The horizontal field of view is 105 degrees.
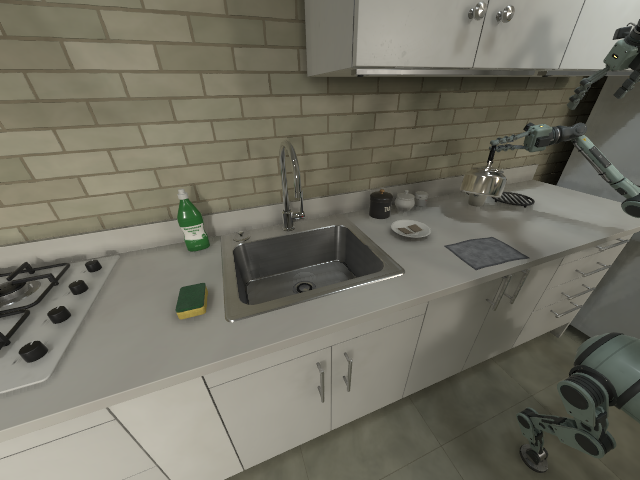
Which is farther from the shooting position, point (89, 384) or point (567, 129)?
point (567, 129)

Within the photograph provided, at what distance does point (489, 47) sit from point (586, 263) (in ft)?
3.636

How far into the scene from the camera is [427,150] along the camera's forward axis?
46.64 inches

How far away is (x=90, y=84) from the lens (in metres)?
0.685

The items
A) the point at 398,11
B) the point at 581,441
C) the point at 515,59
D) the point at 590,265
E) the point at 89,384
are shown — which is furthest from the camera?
the point at 590,265

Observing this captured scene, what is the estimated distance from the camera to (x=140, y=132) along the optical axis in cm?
77.4

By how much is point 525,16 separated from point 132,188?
1.265m

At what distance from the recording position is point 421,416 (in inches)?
47.19

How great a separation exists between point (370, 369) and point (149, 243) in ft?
3.065

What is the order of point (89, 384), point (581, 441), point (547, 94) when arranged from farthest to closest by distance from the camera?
1. point (547, 94)
2. point (581, 441)
3. point (89, 384)

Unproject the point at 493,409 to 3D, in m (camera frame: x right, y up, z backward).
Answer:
(0.852, -0.833, -1.218)

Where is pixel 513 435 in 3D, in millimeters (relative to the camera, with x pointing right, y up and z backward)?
(878, -887, -1125)

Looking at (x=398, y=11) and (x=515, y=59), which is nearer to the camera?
(x=398, y=11)

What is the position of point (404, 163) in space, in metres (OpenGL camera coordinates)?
(0.400, 0.362, -1.174)

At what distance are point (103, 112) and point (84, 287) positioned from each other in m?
0.508

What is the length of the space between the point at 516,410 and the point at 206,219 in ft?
5.537

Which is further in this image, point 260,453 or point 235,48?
point 260,453

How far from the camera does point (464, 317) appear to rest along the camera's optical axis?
0.970 m

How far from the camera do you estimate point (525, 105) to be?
1.270 metres

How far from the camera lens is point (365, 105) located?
0.980 m

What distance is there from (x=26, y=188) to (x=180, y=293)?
0.590 m

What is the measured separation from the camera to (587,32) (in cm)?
75.7

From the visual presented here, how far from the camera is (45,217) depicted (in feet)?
2.587
